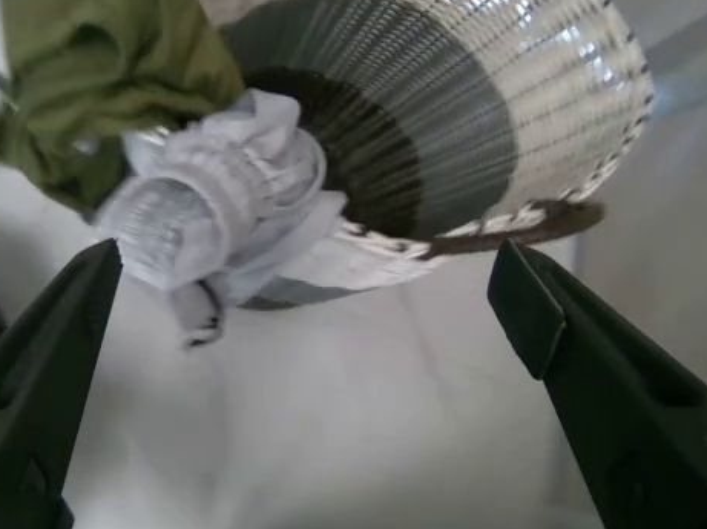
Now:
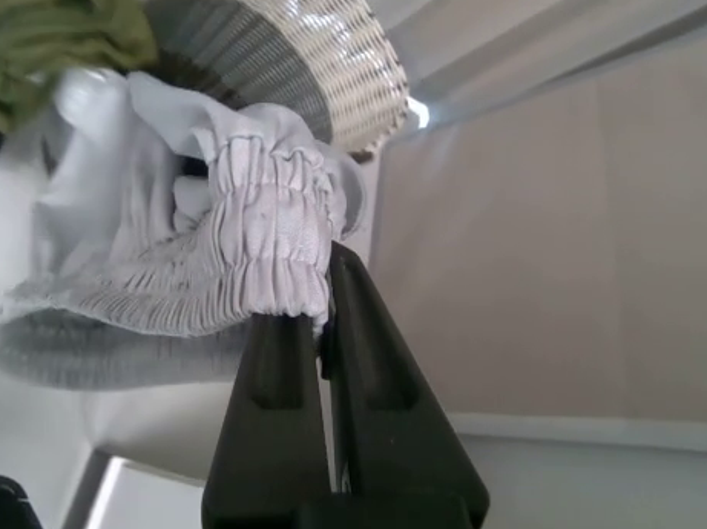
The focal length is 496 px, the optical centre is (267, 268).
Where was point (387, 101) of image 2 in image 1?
[608, 100]
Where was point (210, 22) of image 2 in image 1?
[342, 23]
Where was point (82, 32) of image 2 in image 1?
[112, 83]
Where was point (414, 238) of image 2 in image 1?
[641, 272]
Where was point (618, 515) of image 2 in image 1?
out of view
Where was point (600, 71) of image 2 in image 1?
out of view
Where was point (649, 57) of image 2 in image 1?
out of view
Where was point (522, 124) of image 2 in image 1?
out of view
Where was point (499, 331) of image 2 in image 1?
out of view
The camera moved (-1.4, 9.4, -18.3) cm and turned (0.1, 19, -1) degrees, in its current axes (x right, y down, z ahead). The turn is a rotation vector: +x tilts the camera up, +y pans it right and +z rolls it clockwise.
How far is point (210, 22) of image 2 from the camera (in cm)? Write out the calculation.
Same point in image 1: (342, 23)
Lens distortion: small
Corrected for the turn = (342, 23) rotated by (-0.1, -19, 1) degrees = (180, 23)
Disparity in x = 180 - 210 = -30 px
Pixels from centre = 180 - 267 = -87 px
Depth = (focal length * move right - pixels from centre * move ahead) / disparity = (496 * (-1.4) - (-87) * (-18.3)) / (-30) = (-694.4 - 1592.1) / (-30) = -2286.5 / (-30) = 76.2 cm
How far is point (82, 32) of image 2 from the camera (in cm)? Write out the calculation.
Same point in image 1: (112, 83)
Lens distortion: small
Corrected for the turn = (112, 83) rotated by (-0.1, -19, 1) degrees = (-94, 45)
Disparity in x = -94 - 82 = -176 px
Pixels from centre = -94 - 267 = -361 px
Depth = (focal length * move right - pixels from centre * move ahead) / disparity = (496 * (-1.4) - (-361) * (-18.3)) / (-176) = (-694.4 - 6606.3) / (-176) = -7300.7 / (-176) = 41.5 cm
